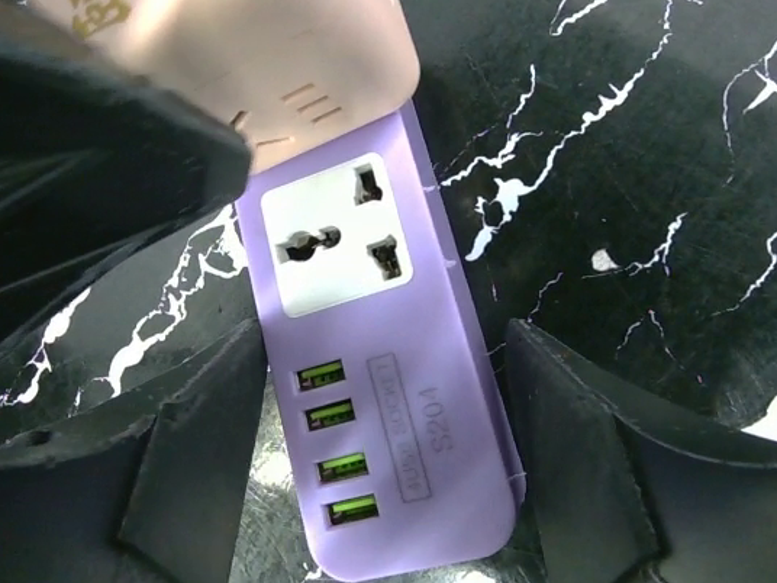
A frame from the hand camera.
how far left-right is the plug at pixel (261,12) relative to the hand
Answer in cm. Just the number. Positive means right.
-1.9
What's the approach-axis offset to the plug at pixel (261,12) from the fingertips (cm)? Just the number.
0.8
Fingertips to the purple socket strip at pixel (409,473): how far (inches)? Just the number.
1.4
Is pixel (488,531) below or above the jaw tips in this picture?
below
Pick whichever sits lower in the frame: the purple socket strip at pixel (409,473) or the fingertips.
the purple socket strip at pixel (409,473)
